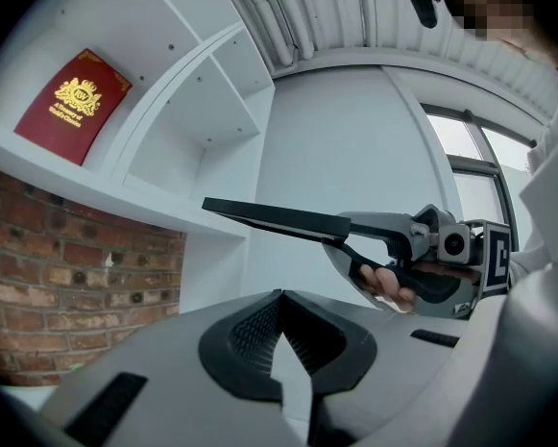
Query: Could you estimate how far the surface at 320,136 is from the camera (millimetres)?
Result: 759mm from the camera.
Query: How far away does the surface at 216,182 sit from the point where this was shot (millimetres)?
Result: Looks like 435mm.
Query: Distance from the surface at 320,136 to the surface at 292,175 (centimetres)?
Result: Roughly 29.9cm.
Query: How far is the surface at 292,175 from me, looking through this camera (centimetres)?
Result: 75.8cm or so.
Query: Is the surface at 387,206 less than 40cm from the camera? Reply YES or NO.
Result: NO.
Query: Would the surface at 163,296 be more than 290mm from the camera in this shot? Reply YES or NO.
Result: YES.
